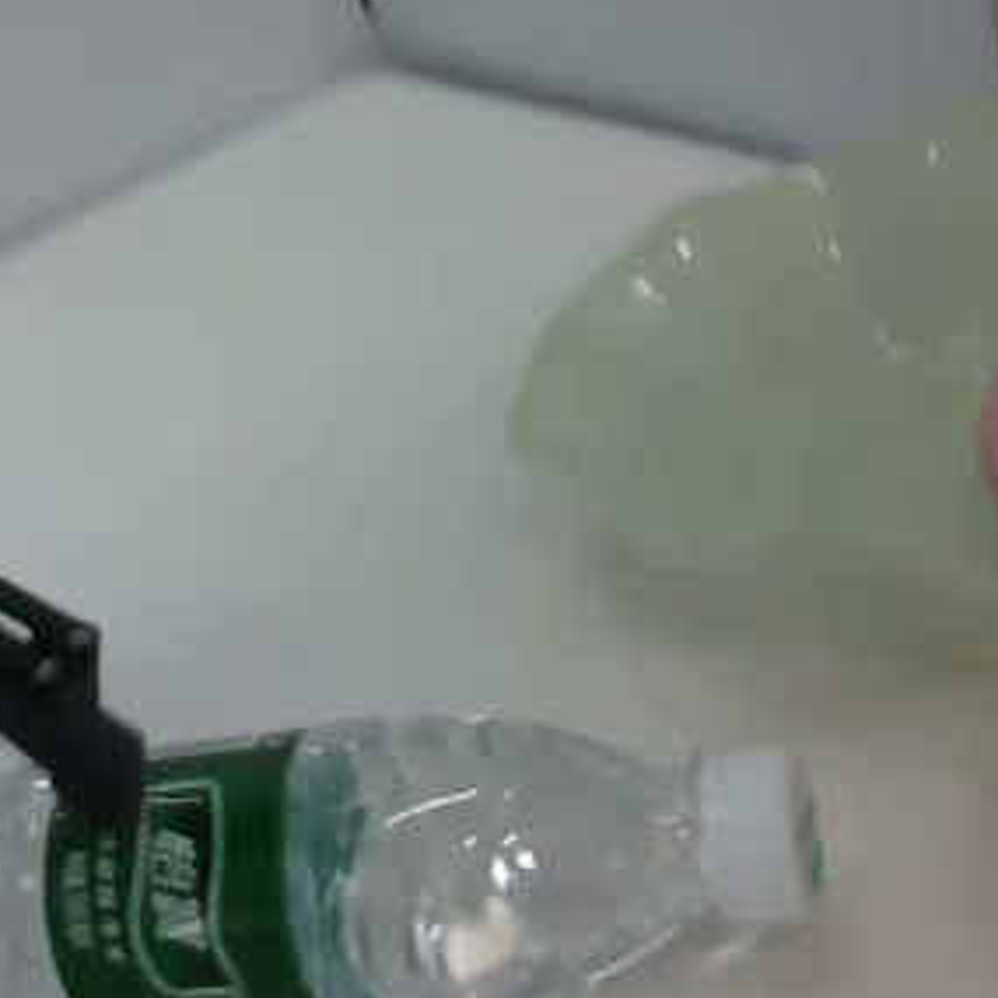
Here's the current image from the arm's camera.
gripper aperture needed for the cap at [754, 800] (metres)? Probably around 0.02 m.
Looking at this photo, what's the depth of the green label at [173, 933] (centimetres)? Somewhere near 42 cm.
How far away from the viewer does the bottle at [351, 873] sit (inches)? 16 in or so.
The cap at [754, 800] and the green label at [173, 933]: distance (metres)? Approximately 0.12 m.
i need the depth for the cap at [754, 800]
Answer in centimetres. Depth: 40 cm.
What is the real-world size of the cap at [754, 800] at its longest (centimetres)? It's 3 cm long.
